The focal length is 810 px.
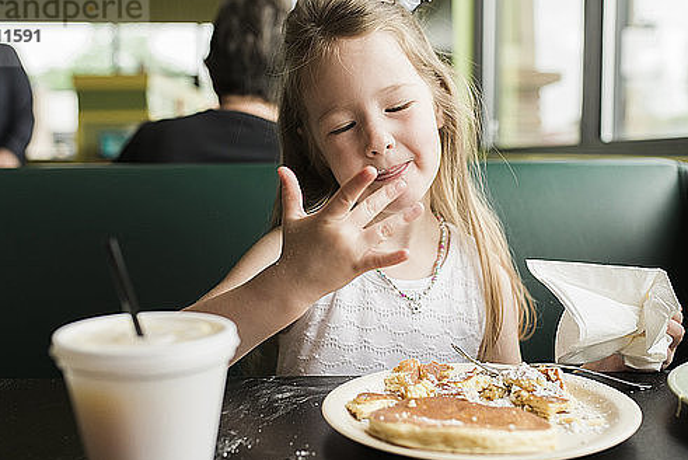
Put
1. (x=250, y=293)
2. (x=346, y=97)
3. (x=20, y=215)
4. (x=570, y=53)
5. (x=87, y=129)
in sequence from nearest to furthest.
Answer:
(x=250, y=293) → (x=346, y=97) → (x=20, y=215) → (x=570, y=53) → (x=87, y=129)

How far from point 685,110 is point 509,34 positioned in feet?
5.75

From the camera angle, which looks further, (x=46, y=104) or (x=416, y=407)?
(x=46, y=104)

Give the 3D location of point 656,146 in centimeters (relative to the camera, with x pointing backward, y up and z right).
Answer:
(-238, 25, 92)

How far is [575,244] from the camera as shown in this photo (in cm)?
169

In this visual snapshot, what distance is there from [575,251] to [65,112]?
15.5ft

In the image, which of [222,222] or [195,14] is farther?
[195,14]

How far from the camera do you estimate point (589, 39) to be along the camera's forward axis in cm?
305

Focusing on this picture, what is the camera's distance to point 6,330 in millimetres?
1680

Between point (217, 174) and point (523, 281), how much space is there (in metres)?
0.67

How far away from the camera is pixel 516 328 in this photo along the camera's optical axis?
1.43 m

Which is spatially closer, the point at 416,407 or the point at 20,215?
the point at 416,407

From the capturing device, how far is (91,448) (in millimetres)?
509

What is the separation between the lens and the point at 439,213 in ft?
5.08

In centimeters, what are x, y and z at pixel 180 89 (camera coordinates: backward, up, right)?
(-563, 97, -113)

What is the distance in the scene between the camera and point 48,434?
719 millimetres

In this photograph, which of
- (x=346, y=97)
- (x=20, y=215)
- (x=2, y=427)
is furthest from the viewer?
(x=20, y=215)

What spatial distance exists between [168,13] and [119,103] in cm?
69

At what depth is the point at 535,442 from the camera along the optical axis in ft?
2.04

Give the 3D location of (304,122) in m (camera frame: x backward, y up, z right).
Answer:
(-1.44, 0.19, -0.07)

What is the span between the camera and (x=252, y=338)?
3.21 ft

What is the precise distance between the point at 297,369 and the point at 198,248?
16.0 inches

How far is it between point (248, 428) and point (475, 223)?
0.88m
